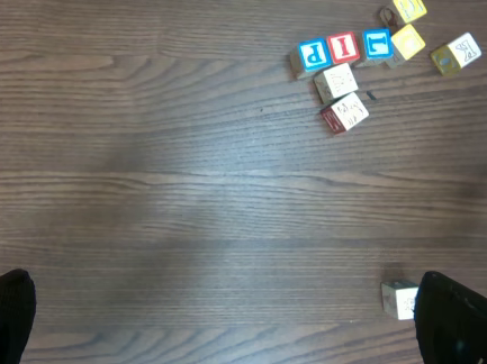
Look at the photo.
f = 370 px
1. Assuming grippers parked at each side edge of the image and the closer one picks things up, will the right gripper pick up the block at (336, 83)?
yes
2. Viewed in portrait after a clockwise quarter-turn, does the block at (336, 83) lie toward the bottom or top?
bottom
